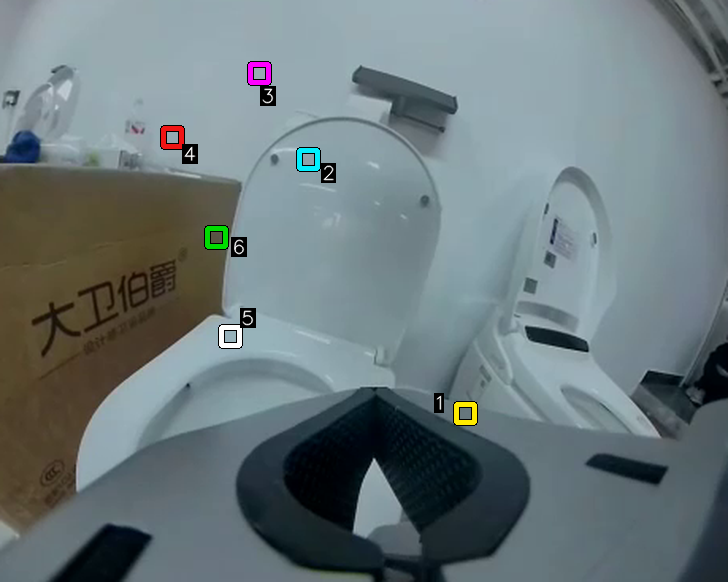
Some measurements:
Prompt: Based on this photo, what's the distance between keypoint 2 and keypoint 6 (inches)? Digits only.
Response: 16.2

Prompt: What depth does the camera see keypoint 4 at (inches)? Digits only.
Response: 23.8

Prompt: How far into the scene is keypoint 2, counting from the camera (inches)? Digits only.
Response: 14.8

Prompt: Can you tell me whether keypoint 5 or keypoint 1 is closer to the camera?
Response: keypoint 1

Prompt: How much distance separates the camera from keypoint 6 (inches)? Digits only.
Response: 24.2

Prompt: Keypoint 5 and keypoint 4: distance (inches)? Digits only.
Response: 30.6

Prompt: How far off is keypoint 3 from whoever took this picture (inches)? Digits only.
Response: 21.1

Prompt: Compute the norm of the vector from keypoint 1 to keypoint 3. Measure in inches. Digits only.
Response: 36.1

